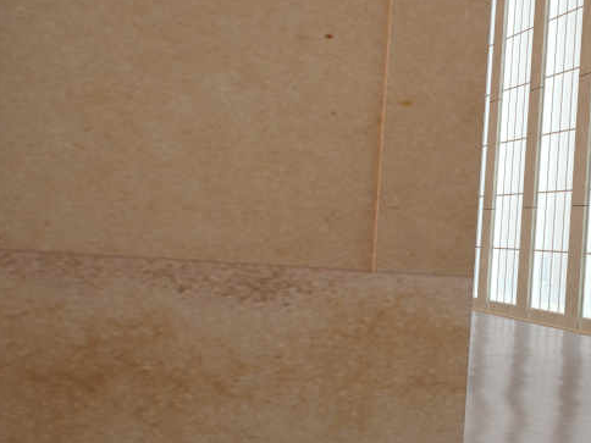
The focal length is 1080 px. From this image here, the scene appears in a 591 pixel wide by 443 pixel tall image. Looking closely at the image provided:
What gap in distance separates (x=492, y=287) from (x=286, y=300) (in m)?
29.1

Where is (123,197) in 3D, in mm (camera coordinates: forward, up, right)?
(5311, 118, -816)

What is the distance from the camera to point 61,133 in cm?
526

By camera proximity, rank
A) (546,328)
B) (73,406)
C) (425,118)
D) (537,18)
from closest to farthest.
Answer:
1. (73,406)
2. (425,118)
3. (546,328)
4. (537,18)

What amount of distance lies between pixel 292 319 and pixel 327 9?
1581 mm

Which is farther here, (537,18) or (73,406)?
(537,18)

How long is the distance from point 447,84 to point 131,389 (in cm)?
221

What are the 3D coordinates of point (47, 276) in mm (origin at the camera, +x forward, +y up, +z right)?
(5212, -256, -1151)

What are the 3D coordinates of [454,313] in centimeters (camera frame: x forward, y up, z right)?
(561, -48, 83)

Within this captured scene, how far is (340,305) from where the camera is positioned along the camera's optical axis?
216 inches

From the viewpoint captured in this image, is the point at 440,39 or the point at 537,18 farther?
the point at 537,18

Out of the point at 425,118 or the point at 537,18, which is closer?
the point at 425,118

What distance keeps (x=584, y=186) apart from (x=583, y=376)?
46.6 feet

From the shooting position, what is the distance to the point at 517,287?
103 feet

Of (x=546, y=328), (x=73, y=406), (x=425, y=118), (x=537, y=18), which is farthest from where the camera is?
(x=537, y=18)

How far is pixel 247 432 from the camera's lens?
539 centimetres

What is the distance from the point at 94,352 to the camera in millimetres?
5256

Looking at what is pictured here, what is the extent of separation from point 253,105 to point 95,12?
0.86 m

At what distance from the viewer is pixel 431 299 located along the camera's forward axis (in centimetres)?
558

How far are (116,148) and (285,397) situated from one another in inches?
57.9

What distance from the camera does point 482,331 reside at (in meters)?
21.2

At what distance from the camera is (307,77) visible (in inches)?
216

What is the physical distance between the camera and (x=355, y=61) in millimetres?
5536
